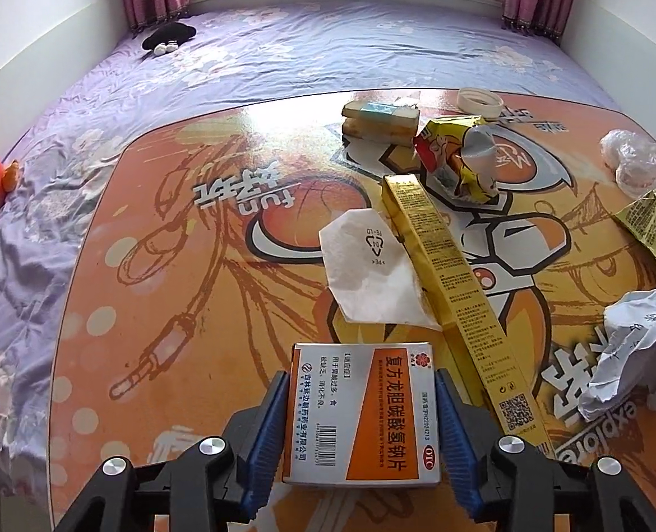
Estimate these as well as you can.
What distance is pixel 491,135 from the camera at, in cm? ~17.2 centimetres
Distance from pixel 392,335 to pixel 629,136, in cm? ~24.4 centimetres
At what distance from the camera does pixel 629,136 appear, in cm? ~17.4 centimetres
